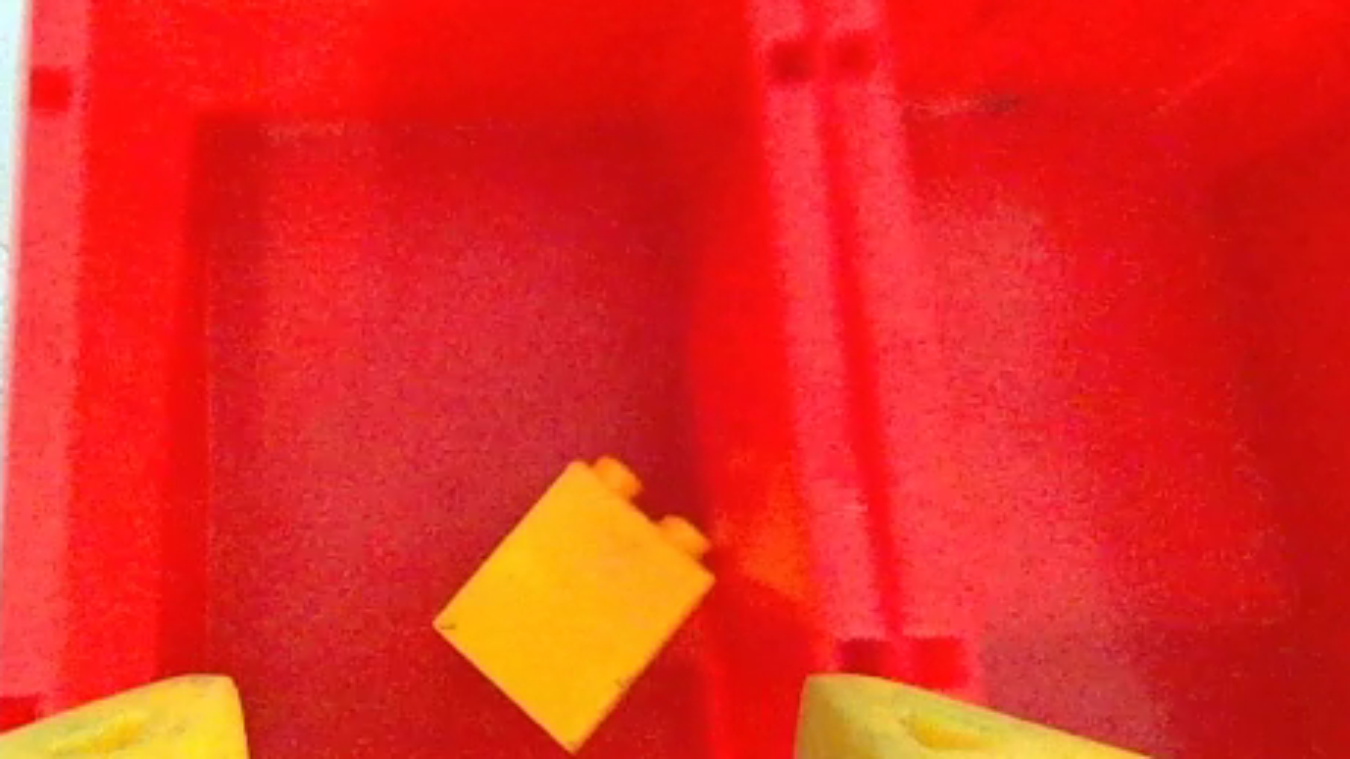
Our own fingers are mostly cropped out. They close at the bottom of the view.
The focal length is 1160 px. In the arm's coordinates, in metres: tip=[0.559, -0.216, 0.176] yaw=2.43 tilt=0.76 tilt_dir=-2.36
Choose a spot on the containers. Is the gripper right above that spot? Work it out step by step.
Containers: at (116, 330)
Where the gripper would land: (464, 699)
Offset right in the image: about -0.056 m
Offset up in the image: about 0.056 m
Image right, in the arm's axes = (cos(yaw), sin(yaw)) = (cos(2.43), sin(2.43)) = (-0.757, 0.653)
Image up, in the arm's axes = (-sin(yaw), cos(yaw)) = (-0.653, -0.757)
Move = offset right * image right + offset up * image up = -0.056 * (-0.757, 0.653) + 0.056 * (-0.653, -0.757) = (0.006, -0.079) m
Goal = tip + move = (0.559, -0.216) + (0.006, -0.079) = (0.565, -0.295) m
Length of the move = sqrt(0.006^2 + (-0.079)^2) = 0.079 m
Lined up (within 0.02 m)? 0.079 >= 0.02, so no
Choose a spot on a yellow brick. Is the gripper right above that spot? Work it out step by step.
Yellow brick: at (572, 610)
Where the gripper would land: (464, 699)
Offset right in the image: about 0.017 m
Offset up in the image: about 0.015 m
Image right, in the arm's axes = (cos(yaw), sin(yaw)) = (cos(2.43), sin(2.43)) = (-0.757, 0.653)
Image up, in the arm's axes = (-sin(yaw), cos(yaw)) = (-0.653, -0.757)
Move = offset right * image right + offset up * image up = 0.017 * (-0.757, 0.653) + 0.015 * (-0.653, -0.757) = (-0.023, 0.000) m
Goal = tip + move = (0.559, -0.216) + (-0.023, 0.000) = (0.536, -0.216) m
Length of the move = sqrt((-0.023)^2 + 0.000^2) = 0.023 m
Lined up (within 0.02 m)? 0.023 >= 0.02, so no
